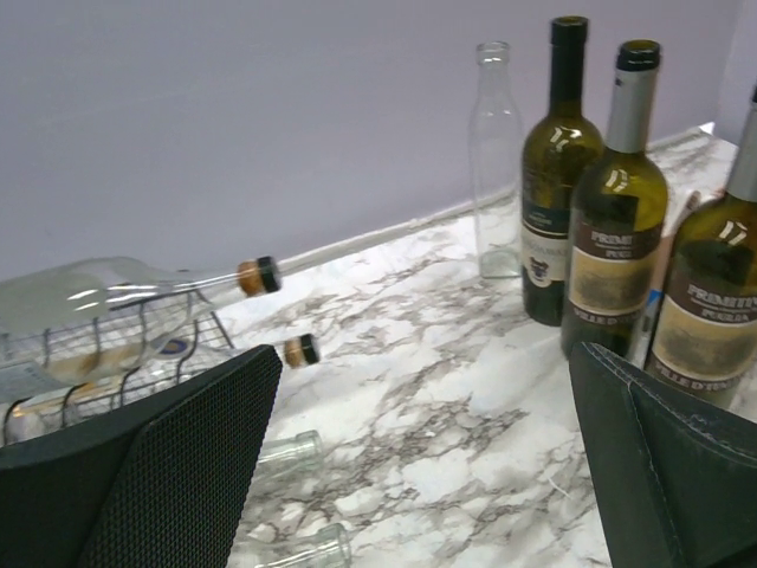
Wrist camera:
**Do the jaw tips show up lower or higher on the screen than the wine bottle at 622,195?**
In the image, the jaw tips appear lower than the wine bottle at 622,195.

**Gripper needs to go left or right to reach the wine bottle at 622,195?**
That's right.

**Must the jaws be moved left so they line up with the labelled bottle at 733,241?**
no

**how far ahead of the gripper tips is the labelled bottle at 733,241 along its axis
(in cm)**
14 cm from the fingertips.

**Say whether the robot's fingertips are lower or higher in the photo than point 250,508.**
The robot's fingertips are higher in the photo.

